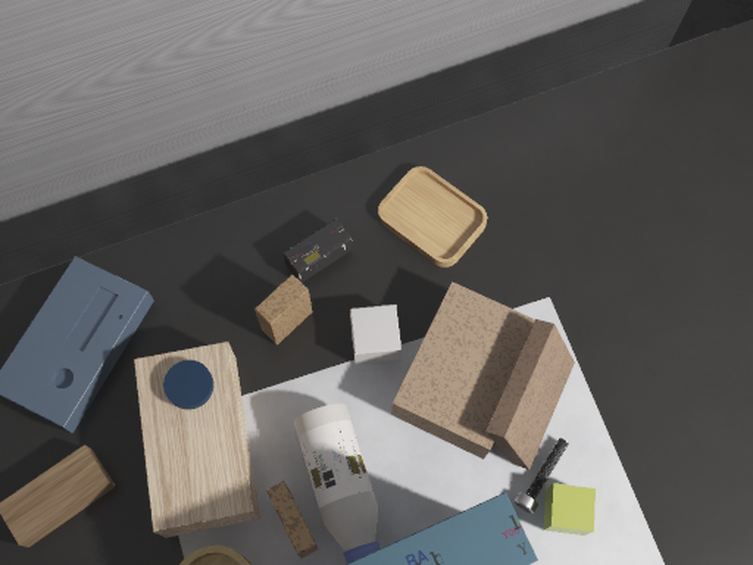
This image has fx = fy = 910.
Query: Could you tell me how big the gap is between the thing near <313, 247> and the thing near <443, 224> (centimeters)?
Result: 4
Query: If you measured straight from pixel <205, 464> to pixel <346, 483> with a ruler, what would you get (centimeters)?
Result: 12
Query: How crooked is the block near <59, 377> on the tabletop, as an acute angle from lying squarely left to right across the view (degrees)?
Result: 64
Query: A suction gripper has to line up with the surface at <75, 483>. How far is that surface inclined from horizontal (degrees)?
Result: 0
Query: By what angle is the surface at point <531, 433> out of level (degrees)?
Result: 63
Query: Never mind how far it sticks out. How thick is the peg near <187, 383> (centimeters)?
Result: 4
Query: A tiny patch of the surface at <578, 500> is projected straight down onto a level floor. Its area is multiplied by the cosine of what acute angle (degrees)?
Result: 0
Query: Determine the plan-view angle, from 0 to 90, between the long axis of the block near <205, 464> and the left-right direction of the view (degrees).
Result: 79
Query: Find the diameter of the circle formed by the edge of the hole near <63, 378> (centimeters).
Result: 2
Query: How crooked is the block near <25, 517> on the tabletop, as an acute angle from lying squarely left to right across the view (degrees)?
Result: 37
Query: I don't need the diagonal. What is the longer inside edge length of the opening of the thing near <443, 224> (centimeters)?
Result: 8
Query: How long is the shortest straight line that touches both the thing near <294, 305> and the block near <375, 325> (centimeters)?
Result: 4
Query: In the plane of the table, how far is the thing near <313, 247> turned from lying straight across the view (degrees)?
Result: 36
